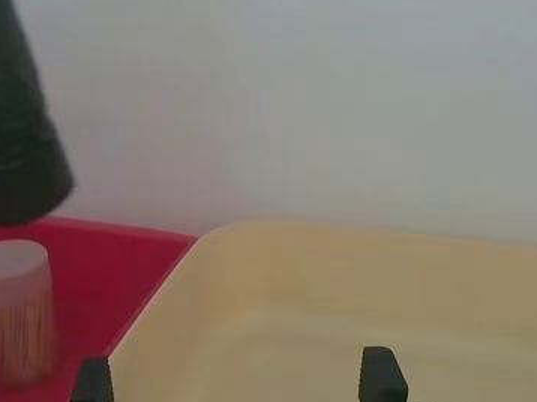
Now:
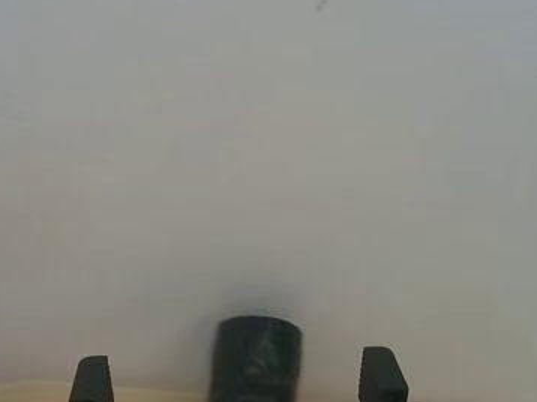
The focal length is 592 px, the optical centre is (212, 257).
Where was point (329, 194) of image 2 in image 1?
[535, 56]
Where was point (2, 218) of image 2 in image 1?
[262, 93]
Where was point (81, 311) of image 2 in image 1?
[315, 170]
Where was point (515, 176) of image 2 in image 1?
out of view
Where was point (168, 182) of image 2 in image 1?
[399, 54]
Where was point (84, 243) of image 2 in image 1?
[324, 111]
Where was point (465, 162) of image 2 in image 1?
out of view
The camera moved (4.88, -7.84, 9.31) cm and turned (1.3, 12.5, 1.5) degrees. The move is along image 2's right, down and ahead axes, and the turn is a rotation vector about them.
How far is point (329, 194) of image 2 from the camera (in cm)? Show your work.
Same point in image 1: (535, 56)
Lens distortion: small
Corrected for the turn = (535, 56) rotated by (-1.3, -12.5, -1.5) degrees = (377, 81)
Shift in y = 81 - 194 = -113 px
Pixels from centre = 81 - 257 = -176 px
Depth = (focal length · move down - pixels from centre · move ahead) / shift = (592 · (-7.84) - (-176) · 9.31) / (-113) = (-4641.28 - (-1638.56)) / (-113) = -3002.72 / (-113) = 26.6 cm
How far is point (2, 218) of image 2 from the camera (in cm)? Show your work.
Same point in image 1: (262, 93)
Lens distortion: small
Corrected for the turn = (262, 93) rotated by (-1.3, -12.5, -1.5) degrees = (128, 107)
Shift in x = 128 - 2 = 126 px
Pixels from centre = 128 - 212 = -84 px
Depth = (focal length · move right - pixels from centre · move ahead) / shift = (592 · 4.88 - (-84) · 9.31) / 126 = (2888.96 - (-782.04)) / 126 = 3671 / 126 = 29.1 cm
